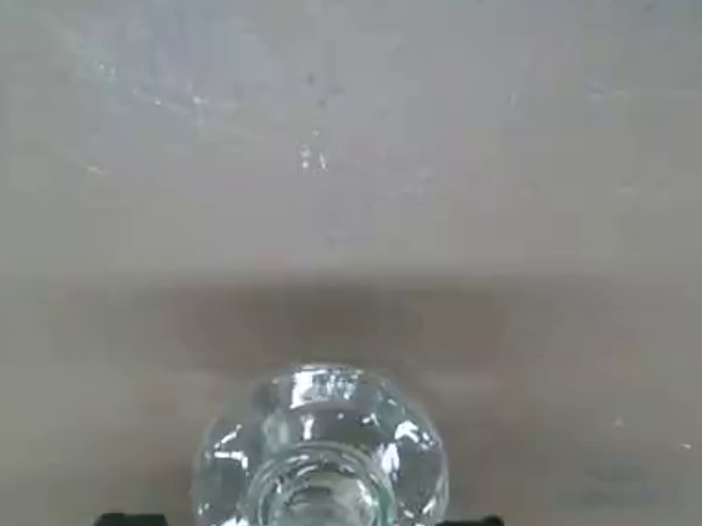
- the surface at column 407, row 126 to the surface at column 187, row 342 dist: 107 mm
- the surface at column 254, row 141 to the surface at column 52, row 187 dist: 70 mm
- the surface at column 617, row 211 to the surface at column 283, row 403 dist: 133 mm
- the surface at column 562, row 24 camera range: 245 mm
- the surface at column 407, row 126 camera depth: 246 mm
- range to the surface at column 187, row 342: 250 mm
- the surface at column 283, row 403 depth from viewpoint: 230 mm
